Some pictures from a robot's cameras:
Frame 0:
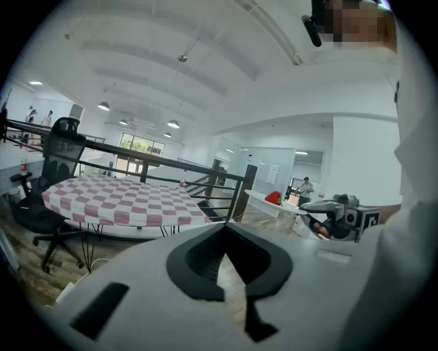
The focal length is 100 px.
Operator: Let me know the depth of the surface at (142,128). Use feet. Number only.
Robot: 15.4
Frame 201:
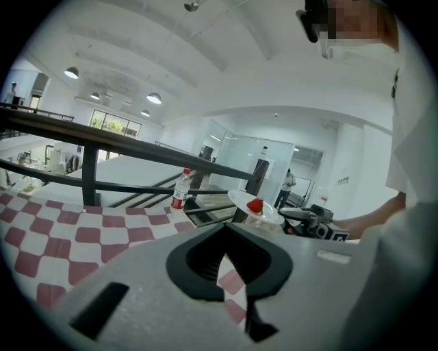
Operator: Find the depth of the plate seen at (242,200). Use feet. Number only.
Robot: 0.8
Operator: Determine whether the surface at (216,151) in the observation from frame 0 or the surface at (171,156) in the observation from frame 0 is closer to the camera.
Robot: surface at (216,151) in the observation from frame 0
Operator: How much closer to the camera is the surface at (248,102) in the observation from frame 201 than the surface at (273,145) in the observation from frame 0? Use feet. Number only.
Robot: 7.1
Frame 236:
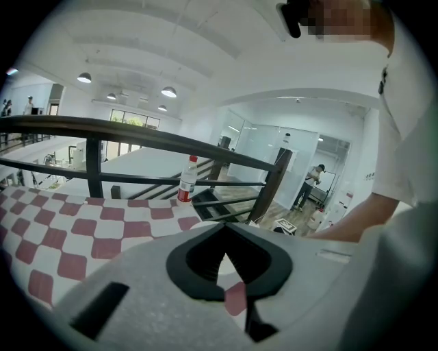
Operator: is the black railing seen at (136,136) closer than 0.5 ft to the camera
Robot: no
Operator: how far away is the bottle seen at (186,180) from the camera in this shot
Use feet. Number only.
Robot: 1.3
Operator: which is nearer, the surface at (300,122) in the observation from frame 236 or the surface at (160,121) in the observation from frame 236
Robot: surface at (300,122) in the observation from frame 236
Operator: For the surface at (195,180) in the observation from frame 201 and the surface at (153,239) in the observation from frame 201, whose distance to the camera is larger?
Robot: surface at (195,180) in the observation from frame 201
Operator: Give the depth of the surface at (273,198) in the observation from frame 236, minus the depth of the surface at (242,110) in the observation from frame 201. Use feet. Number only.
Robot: -1.7
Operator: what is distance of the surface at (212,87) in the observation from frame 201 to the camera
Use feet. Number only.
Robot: 8.6
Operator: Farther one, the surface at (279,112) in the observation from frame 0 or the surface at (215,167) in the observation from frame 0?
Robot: surface at (215,167) in the observation from frame 0
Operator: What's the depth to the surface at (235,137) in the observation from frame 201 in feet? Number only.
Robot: 14.9
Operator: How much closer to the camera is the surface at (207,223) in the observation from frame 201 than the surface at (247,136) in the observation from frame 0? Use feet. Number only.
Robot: 13.2
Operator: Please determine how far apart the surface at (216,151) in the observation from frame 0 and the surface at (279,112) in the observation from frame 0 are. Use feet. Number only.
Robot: 10.0
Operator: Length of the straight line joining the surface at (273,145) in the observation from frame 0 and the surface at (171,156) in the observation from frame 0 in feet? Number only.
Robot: 18.4
